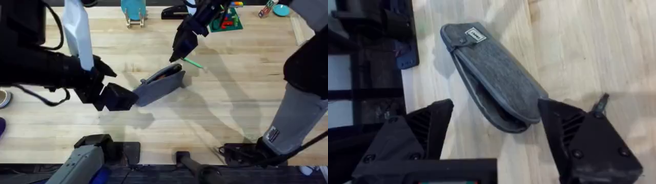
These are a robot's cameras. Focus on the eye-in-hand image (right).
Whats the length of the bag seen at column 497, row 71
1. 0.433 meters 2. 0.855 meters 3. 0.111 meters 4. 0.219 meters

4

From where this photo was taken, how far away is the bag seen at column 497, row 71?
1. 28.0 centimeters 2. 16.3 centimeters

1

